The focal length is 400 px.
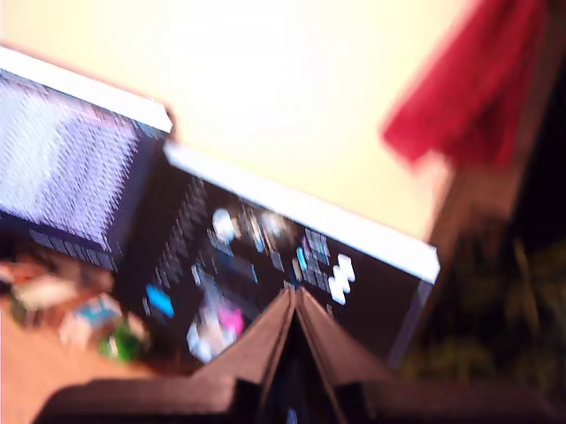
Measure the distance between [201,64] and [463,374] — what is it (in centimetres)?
70.6

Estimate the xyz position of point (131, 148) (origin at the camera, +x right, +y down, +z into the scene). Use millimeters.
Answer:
(-314, -127, 809)

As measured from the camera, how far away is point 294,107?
74.6cm

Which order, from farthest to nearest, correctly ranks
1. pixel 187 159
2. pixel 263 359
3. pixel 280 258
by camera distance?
pixel 187 159, pixel 280 258, pixel 263 359

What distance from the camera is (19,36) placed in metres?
0.874

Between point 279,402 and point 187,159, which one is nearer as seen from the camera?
point 279,402

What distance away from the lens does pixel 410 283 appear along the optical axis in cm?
55.4

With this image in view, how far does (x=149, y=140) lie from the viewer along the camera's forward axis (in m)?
0.806

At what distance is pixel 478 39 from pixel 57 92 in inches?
30.59

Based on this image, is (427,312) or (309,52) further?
(309,52)

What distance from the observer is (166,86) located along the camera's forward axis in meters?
0.813

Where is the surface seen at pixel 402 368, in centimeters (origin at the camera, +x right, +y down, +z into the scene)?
(15.5, 21.2, 54.6)

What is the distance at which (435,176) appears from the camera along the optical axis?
66.3cm

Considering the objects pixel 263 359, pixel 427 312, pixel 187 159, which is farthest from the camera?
pixel 187 159

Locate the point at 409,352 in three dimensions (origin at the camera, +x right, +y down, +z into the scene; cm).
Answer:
(16.3, 18.9, 54.5)

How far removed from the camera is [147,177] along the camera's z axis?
805 mm

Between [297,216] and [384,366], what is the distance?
563 mm

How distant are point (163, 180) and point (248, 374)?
0.748 meters

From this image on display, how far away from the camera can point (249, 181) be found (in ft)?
2.281

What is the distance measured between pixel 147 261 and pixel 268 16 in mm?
516

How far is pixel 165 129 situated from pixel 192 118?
5.9 centimetres

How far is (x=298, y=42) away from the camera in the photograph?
738 mm

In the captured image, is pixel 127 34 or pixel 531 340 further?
pixel 127 34
